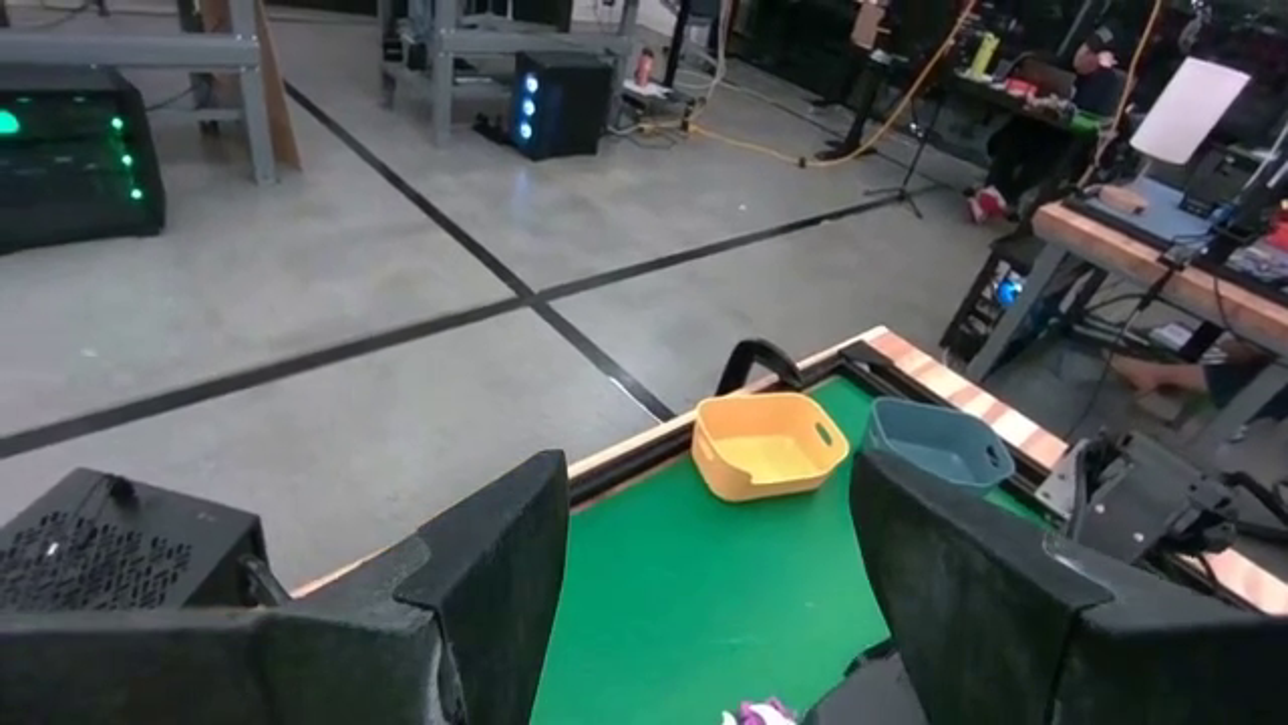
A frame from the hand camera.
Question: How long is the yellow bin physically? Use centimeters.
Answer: 16.9 cm

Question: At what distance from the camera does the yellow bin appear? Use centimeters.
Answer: 74.7 cm

